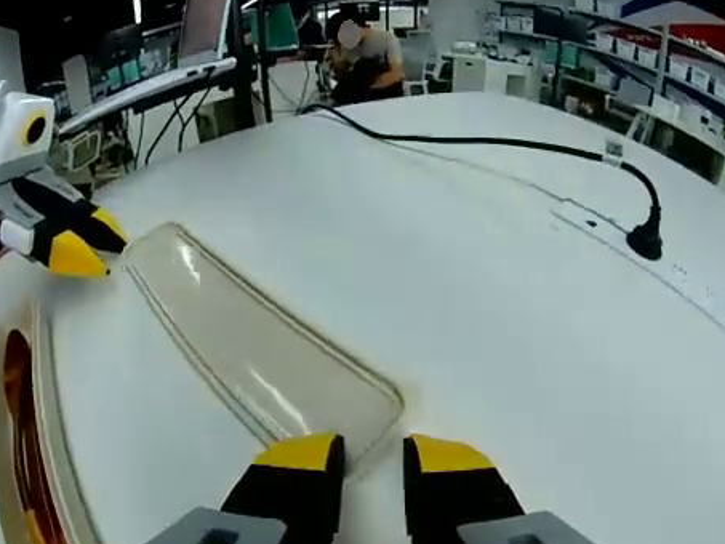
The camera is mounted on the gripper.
Question: What is the distance between the plug at (648, 237) and the surface at (487, 160), measured point to point?
[A] 20 cm
[B] 41 cm
Answer: A

Question: the depth at the surface at (516, 108)?
[A] 97 cm
[B] 63 cm
Answer: B

Question: Report the depth value at the plug at (648, 237).
[A] 20 cm
[B] 9 cm
Answer: A

Question: If I'm looking through this camera, how far away is the surface at (208, 498)?
[A] 19 cm
[B] 10 cm
[C] 66 cm
[D] 35 cm
Answer: B

Question: Is the surface at (631, 448) or the surface at (149, 183) the nearer one?
[A] the surface at (631, 448)
[B] the surface at (149, 183)
Answer: A

Question: Out of the surface at (487, 160) and the surface at (245, 276), which one is the farther away?
[A] the surface at (487, 160)
[B] the surface at (245, 276)
Answer: A

Question: How far is the surface at (477, 391) from me, looking through this camera?
[A] 14 cm
[B] 7 cm
Answer: A

